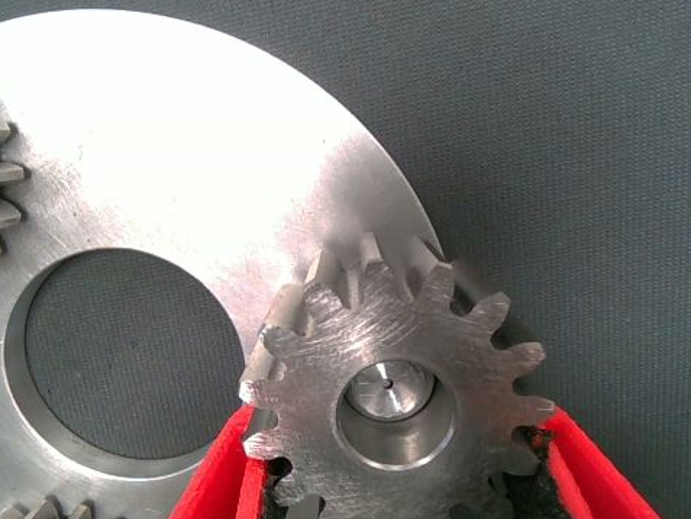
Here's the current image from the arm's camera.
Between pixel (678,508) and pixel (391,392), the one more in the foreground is pixel (391,392).
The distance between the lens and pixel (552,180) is 11.0 centimeters.
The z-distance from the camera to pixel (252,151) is 10.3 centimeters.
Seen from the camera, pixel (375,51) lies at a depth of 10.6 centimeters.
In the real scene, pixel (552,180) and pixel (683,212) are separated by 2.7 centimeters, point to point.
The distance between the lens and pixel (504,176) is 11.0 centimeters.
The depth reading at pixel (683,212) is 11.1 centimeters.
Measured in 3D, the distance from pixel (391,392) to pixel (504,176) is 5.1 centimeters.
